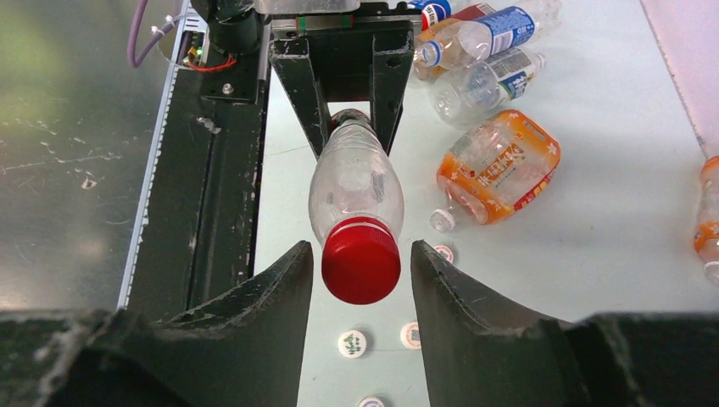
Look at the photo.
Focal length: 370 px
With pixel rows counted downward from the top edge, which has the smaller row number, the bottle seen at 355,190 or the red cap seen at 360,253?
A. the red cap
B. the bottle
B. the bottle
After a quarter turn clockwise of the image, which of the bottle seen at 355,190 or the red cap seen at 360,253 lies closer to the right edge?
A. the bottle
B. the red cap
A. the bottle
